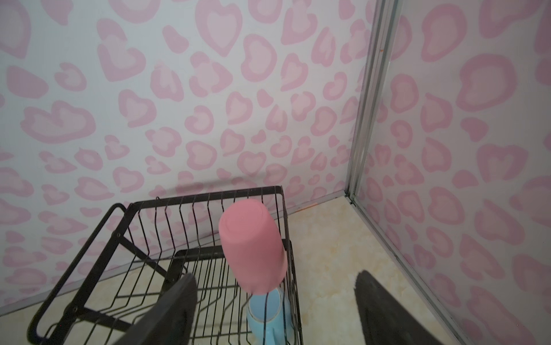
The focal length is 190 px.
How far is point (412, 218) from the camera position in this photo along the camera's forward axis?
0.454 meters

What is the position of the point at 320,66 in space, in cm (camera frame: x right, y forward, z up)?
(9.7, 39.6, 20.5)

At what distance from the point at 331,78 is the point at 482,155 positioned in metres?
0.283

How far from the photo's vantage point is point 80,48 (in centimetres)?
28.5

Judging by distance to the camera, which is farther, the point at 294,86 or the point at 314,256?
the point at 314,256

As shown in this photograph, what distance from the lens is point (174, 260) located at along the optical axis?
0.455m

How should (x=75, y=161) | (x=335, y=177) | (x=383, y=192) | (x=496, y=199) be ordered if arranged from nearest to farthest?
(x=496, y=199), (x=75, y=161), (x=383, y=192), (x=335, y=177)

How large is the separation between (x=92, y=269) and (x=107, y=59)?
0.290 meters

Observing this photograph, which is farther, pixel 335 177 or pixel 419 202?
pixel 335 177

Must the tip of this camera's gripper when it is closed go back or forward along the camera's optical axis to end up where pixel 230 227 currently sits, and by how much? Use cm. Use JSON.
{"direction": "forward", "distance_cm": 12.2}

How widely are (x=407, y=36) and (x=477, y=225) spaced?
33.2 centimetres

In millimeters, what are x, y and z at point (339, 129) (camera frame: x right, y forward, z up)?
(171, 503, 106)

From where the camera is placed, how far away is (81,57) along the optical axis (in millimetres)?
290

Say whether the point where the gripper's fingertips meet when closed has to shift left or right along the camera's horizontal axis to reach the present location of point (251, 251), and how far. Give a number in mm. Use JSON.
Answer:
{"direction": "left", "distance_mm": 25}

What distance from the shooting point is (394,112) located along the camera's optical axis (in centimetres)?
42.4

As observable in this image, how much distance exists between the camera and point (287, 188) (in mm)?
572

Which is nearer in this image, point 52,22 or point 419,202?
point 52,22

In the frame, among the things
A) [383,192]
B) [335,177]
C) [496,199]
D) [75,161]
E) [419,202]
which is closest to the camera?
[496,199]

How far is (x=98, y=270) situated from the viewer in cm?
26.8

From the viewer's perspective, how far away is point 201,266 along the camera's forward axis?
0.487m

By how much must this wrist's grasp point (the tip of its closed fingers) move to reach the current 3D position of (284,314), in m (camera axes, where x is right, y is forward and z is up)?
(0.018, 0.215, -0.161)

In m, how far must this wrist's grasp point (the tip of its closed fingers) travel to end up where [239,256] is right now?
0.129

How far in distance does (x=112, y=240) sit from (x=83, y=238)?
28.8cm

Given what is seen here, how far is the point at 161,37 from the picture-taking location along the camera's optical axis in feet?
0.995

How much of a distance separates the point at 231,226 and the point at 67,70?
1.133 feet

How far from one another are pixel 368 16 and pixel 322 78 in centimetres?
12.5

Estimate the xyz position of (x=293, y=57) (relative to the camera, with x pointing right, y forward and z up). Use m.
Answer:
(0.038, 0.372, 0.208)
